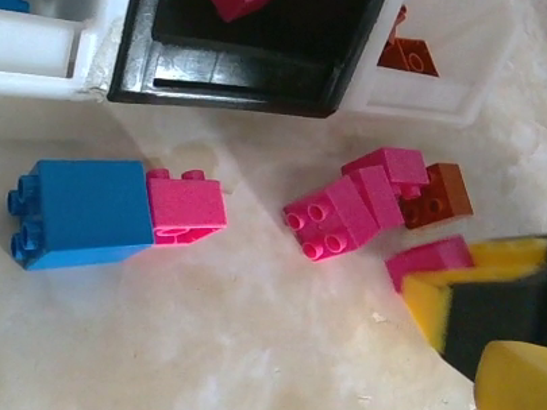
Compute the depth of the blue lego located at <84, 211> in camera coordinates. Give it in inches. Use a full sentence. The blue lego located at <84, 211> lies at roughly 6.7 in from the camera.
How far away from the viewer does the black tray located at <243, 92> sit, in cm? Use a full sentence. From where the picture was taken, the black tray located at <243, 92> is about 23.0 cm away.
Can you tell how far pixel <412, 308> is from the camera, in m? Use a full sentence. The z-distance from the camera to pixel <412, 308> is 0.279 m.
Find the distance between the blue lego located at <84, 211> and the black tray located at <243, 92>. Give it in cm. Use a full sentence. The real-world distance between the blue lego located at <84, 211> and the black tray located at <243, 92> is approximately 9.2 cm.
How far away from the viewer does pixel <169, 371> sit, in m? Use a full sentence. Pixel <169, 371> lies at roughly 0.208 m from the camera.
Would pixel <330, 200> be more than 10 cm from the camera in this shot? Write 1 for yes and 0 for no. 1
